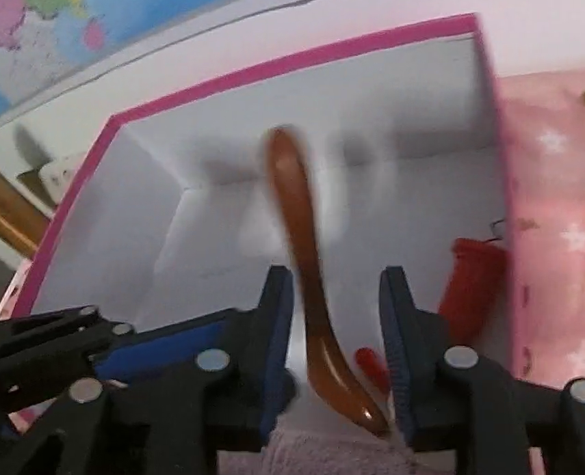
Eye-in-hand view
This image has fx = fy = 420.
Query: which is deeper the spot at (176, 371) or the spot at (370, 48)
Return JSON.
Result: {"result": "spot at (370, 48)"}
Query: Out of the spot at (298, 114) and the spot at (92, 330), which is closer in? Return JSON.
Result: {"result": "spot at (92, 330)"}
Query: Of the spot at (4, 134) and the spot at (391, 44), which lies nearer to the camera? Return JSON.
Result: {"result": "spot at (391, 44)"}
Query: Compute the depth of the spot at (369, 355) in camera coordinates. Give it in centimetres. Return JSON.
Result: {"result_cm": 21.2}
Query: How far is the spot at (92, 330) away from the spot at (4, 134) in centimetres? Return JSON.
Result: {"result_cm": 57.2}
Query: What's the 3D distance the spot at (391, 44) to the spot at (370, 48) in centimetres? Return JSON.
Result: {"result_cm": 1.2}
